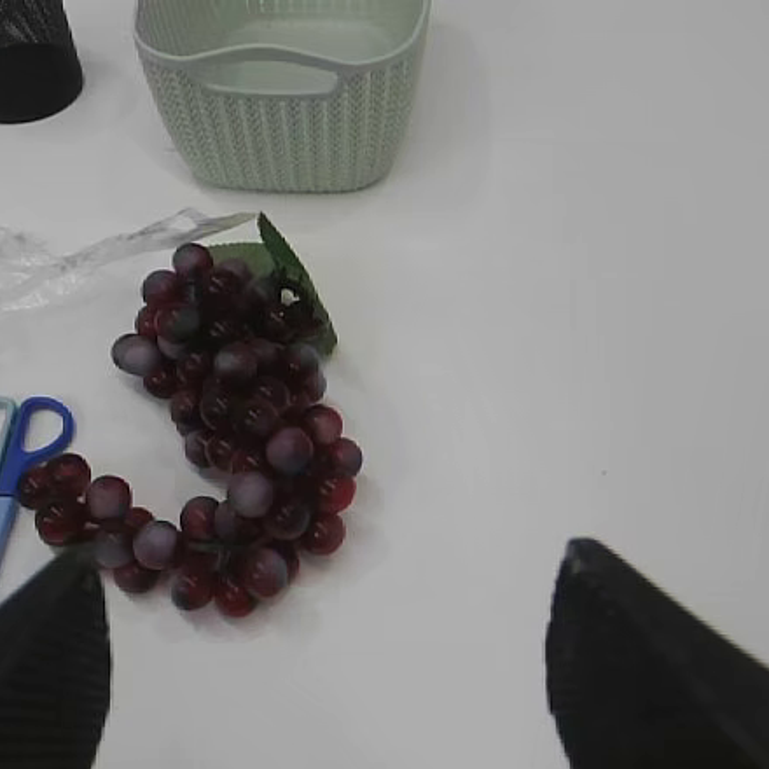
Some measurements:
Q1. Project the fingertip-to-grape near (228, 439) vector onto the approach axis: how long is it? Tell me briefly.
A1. Around 8.3 inches forward.

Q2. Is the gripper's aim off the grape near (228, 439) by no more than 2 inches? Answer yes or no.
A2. no

